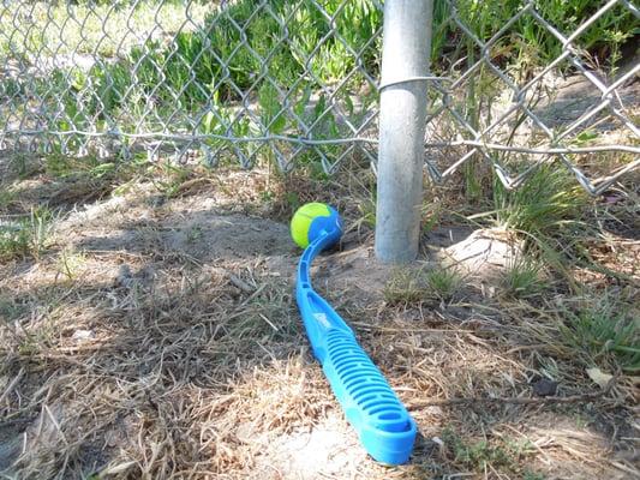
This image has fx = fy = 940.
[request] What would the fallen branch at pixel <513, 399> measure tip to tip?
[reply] ~201 mm
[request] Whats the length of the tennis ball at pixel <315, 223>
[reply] ~64 mm
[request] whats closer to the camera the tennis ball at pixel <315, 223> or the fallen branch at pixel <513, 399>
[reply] the fallen branch
